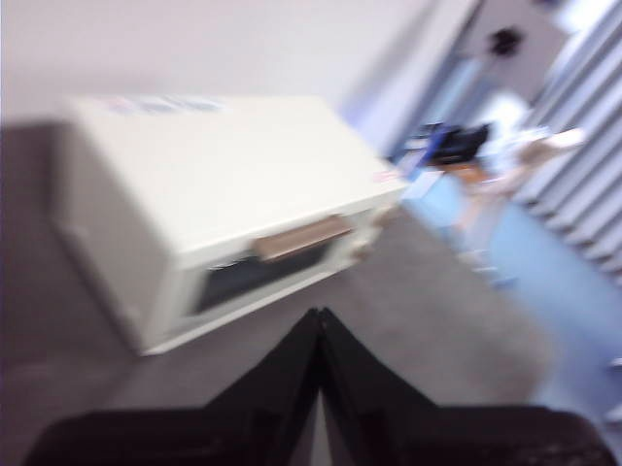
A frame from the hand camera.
Prompt: Please find the distance between the blurred oven at (224, 203) and the gripper's fingertips. Give it in m.
Response: The gap is 0.314 metres.

